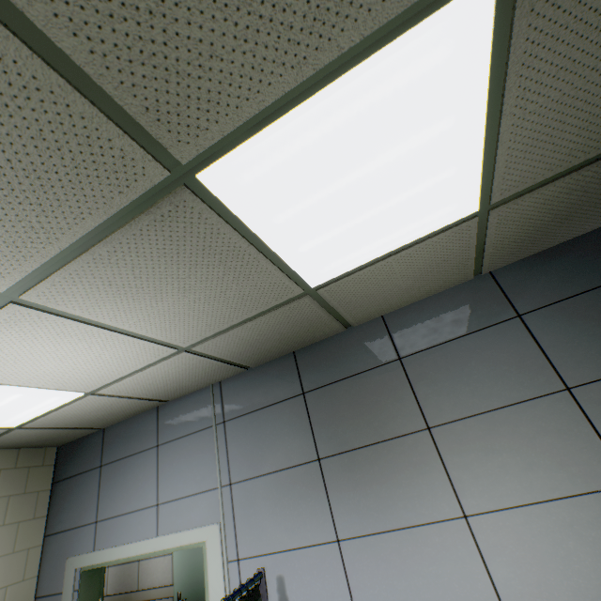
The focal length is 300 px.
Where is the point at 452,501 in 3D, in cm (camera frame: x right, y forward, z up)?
(90, 179, -120)

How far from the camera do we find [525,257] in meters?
2.08

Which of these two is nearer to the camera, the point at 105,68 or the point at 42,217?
the point at 105,68

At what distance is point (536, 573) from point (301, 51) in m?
2.49

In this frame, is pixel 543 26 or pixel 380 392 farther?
pixel 380 392

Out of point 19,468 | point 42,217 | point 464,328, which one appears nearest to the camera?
point 42,217

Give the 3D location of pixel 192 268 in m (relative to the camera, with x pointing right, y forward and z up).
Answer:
(-0.50, 1.39, 0.15)

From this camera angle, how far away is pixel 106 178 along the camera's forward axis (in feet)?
3.07

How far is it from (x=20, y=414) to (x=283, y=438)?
2146 millimetres

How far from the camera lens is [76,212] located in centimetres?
101

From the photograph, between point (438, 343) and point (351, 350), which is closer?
point (438, 343)

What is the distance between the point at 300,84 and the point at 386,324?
1827mm

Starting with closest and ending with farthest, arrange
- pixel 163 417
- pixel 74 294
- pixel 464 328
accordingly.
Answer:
pixel 74 294, pixel 464 328, pixel 163 417

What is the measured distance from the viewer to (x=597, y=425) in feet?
5.36

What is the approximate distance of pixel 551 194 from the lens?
5.04 feet

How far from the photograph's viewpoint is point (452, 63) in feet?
2.88

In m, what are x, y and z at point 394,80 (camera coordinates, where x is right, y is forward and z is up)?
(0.28, 0.88, 0.65)

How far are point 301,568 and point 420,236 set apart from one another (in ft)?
7.43

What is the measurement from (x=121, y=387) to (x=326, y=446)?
170 centimetres

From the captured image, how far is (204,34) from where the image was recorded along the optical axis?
27.5 inches

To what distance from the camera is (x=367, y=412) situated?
2178 millimetres

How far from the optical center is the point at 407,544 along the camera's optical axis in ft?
5.95

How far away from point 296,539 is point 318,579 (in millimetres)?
253
